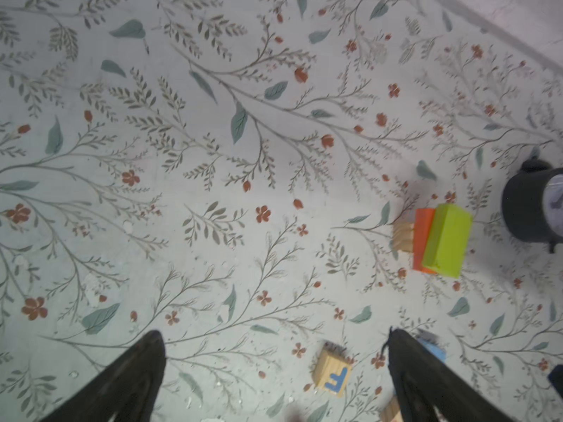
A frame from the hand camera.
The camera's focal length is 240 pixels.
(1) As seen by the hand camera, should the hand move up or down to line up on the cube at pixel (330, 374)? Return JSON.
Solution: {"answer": "down"}
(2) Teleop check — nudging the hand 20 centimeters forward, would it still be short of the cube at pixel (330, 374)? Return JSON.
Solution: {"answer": false}
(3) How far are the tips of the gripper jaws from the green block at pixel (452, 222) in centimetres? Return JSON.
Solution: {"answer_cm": 21}
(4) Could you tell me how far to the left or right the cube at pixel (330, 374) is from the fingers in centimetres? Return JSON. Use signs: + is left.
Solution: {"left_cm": -5}
